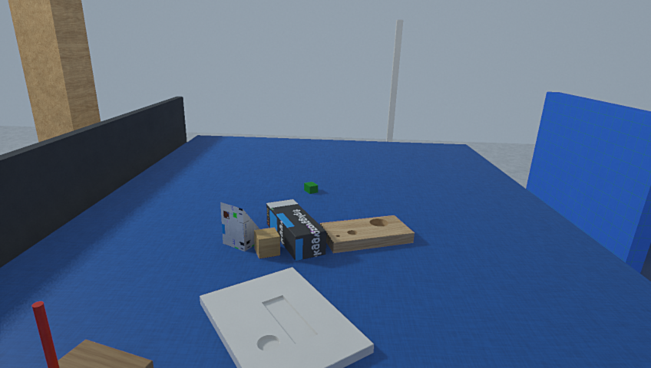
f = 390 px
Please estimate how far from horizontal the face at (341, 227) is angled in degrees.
0
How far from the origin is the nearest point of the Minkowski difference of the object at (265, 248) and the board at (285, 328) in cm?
5.1
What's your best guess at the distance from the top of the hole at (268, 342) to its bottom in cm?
0.5
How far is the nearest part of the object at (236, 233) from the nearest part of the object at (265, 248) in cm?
0.7
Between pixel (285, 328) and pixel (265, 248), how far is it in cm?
15.6
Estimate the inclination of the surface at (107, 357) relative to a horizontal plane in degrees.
0
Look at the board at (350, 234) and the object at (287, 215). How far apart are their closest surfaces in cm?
1.2
